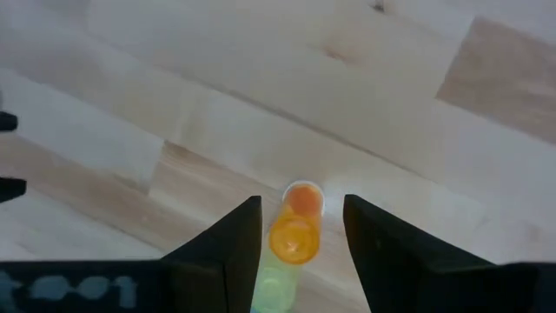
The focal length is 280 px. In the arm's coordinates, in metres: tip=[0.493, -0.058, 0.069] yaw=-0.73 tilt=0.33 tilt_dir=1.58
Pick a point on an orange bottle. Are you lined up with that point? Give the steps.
Orange bottle: pixel (294, 236)
Going straight down, the gripper lands at: (321, 178)
Gap right in the picture ≈ -0.006 m
Gap up in the picture ≈ -0.015 m
Picture right, in the arm's axes = (cos(yaw), sin(yaw)) = (cos(-0.73), sin(-0.73)) = (0.745, -0.667)
Picture up, in the arm's axes = (-sin(yaw), cos(yaw)) = (0.667, 0.745)
Move = gap right × picture right + gap up × picture up = -0.006 × (0.745, -0.667) + (-0.015) × (0.667, 0.745) = (-0.014, -0.007) m
Goal = tip + move = (0.493, -0.058) + (-0.014, -0.007) = (0.479, -0.065) m
Distance to move = √((-0.014)² + (-0.007)²) = 0.016 m
Lined up (within 0.02 m)? 0.016 < 0.02, so yes
